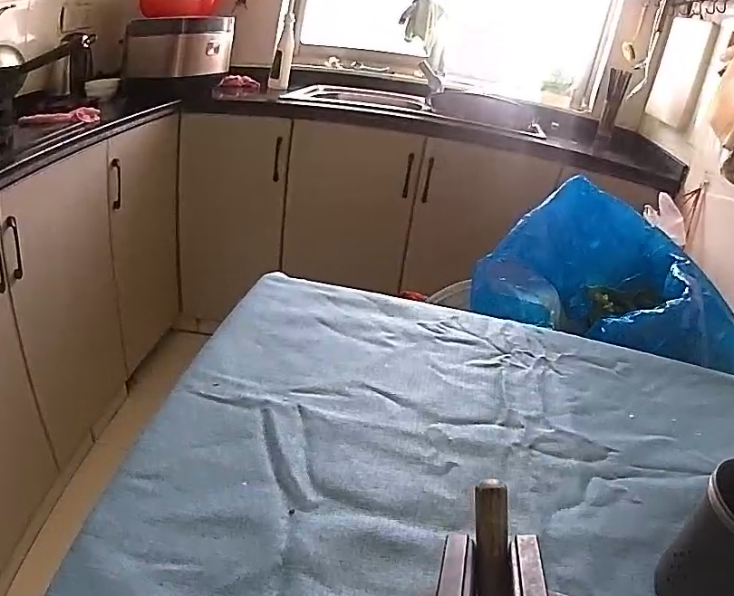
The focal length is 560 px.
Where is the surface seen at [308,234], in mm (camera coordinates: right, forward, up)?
(-176, 1641, 190)

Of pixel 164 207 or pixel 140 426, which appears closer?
pixel 140 426

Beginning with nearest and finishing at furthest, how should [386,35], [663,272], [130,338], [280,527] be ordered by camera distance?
[280,527] < [663,272] < [130,338] < [386,35]

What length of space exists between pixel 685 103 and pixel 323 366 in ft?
4.608

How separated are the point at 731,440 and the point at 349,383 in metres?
0.398

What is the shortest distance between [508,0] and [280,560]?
2.026 meters

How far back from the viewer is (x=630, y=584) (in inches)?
12.44

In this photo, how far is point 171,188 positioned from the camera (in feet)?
5.263

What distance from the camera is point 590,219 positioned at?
82.1 cm

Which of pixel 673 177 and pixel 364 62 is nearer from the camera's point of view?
pixel 673 177

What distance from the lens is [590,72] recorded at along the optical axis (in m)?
1.828

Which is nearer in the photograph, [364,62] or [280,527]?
[280,527]

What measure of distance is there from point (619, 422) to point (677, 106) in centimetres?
132.5

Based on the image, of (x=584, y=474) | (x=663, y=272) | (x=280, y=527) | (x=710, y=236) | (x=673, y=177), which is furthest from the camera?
(x=673, y=177)

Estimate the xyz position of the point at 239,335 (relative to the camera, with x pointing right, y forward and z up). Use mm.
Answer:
(-127, 542, -33)

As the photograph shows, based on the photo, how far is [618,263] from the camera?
849 mm

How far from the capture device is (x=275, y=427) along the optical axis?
43.3 cm

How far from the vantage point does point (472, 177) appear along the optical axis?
1.481 metres

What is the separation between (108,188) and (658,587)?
1.369 metres

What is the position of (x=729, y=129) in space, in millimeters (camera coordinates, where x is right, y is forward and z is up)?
(693, 917, 380)

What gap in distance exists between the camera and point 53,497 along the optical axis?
1155 mm

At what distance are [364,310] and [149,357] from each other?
4.355 ft

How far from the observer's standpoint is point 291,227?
164.1cm
